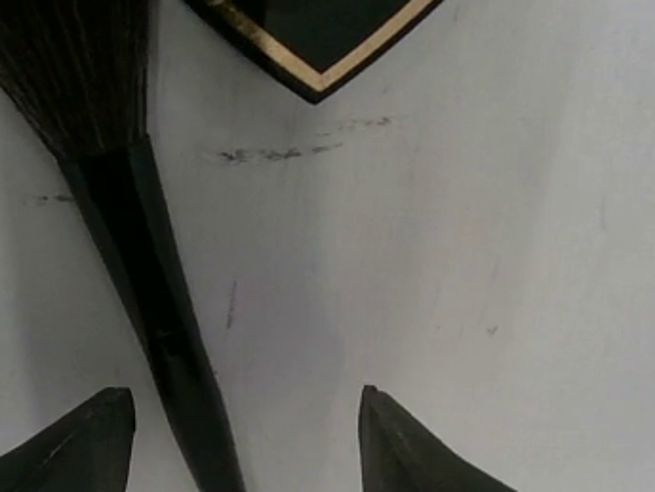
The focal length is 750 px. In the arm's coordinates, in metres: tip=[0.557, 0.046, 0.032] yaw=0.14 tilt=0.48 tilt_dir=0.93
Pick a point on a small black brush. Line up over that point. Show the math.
Small black brush: pixel (48, 4)
Spot straight below the gripper: (226, 371)
Offset right in the image ≈ -0.027 m
Offset up in the image ≈ 0.074 m
Image right, in the arm's axes = (cos(yaw), sin(yaw)) = (cos(0.14), sin(0.14)) = (0.990, 0.140)
Image up, in the arm's axes = (-sin(yaw), cos(yaw)) = (-0.140, 0.990)
Move = offset right * image right + offset up * image up = -0.027 * (0.990, 0.140) + 0.074 * (-0.140, 0.990) = (-0.037, 0.069) m
Goal = tip + move = (0.557, 0.046) + (-0.037, 0.069) = (0.520, 0.115) m
Distance to move = sqrt((-0.037)^2 + 0.069^2) = 0.078 m
Lined up before the move (within 0.02 m)? 0.078 >= 0.02, so no
